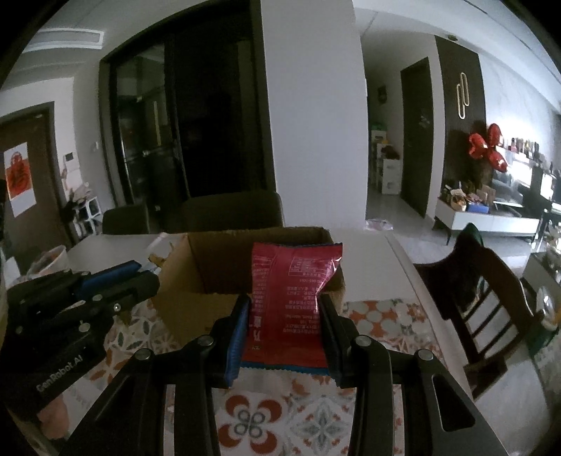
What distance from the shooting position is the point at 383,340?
0.29m

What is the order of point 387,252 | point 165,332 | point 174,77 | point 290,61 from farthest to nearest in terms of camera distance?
1. point 174,77
2. point 290,61
3. point 387,252
4. point 165,332

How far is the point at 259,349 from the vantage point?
0.10 m

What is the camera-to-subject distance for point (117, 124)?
126.6 centimetres

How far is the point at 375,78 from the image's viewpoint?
2892 mm

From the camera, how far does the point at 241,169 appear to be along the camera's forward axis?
1481 mm

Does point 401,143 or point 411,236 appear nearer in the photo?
point 411,236

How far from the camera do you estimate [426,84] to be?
163.0cm

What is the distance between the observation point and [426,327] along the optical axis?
29.4cm

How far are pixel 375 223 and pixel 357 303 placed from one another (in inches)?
58.59

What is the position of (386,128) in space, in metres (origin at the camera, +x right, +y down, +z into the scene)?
(1.824, -2.010, 3.173)

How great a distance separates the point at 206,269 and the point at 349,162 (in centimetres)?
114.7

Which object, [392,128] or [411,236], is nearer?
[411,236]

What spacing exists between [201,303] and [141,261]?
495 mm

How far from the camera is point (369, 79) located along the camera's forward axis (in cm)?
299.1

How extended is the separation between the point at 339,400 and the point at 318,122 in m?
1.29

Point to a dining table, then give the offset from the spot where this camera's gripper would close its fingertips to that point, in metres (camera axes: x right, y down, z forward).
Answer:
(392, 260), offset (0.260, 0.008, 0.345)

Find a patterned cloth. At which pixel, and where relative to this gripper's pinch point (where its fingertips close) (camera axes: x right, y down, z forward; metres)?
[385, 316], offset (0.178, 0.095, 0.206)

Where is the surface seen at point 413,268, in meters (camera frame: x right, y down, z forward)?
(0.300, 0.062, 0.435)
